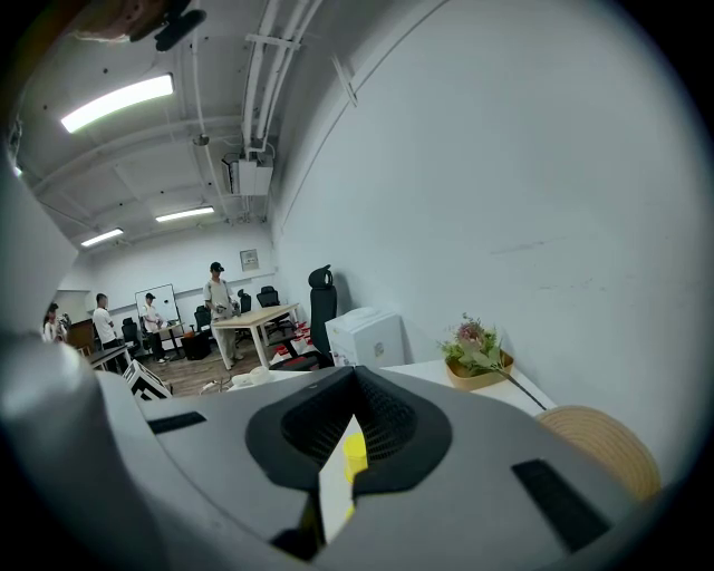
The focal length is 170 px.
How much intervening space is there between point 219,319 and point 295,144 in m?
2.850

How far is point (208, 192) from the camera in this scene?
2.660m

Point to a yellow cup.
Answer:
(354, 457)

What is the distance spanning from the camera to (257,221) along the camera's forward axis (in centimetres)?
426.7

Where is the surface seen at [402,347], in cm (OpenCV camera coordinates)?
(24.9, 34.0, 83.0)

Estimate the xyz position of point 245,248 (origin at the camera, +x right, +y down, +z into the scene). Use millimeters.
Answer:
(-2973, -942, 4111)

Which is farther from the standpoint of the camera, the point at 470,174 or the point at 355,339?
the point at 355,339

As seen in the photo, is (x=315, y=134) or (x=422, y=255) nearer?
(x=422, y=255)

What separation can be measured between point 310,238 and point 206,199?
3.247 m

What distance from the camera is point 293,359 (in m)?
1.297

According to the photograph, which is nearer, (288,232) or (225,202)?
(288,232)

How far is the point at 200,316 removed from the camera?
3148mm

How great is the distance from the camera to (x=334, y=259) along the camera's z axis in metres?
1.356

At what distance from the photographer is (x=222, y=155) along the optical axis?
1.808 m

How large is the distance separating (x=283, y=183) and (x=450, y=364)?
10.289 ft

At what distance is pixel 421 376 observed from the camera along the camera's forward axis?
42.3 cm

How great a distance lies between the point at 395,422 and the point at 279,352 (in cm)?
171.1

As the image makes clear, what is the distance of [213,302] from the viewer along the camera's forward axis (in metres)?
2.277
